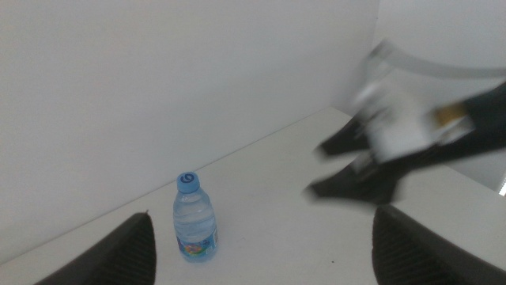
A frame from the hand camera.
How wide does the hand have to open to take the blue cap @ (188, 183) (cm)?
2.9
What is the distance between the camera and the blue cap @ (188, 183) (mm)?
493
